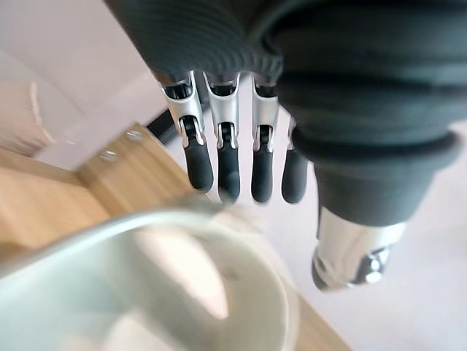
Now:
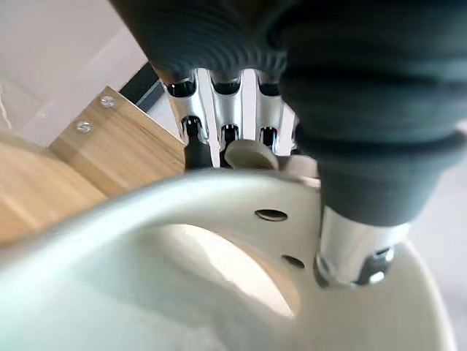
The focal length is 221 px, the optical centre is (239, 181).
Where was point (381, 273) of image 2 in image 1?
on the gripper
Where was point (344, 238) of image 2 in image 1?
on the gripper
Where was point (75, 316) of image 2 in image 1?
out of view
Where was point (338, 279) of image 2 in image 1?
on the gripper
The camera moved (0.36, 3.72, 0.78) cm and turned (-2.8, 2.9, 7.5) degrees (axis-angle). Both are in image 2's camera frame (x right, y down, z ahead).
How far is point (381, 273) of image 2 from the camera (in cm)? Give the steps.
In image 1: it moves with the camera, so can't triangulate
Depth by eye ≈ 6.8 cm
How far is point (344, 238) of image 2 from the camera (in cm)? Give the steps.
In image 1: it moves with the camera, so can't triangulate
Depth by eye ≈ 6.1 cm
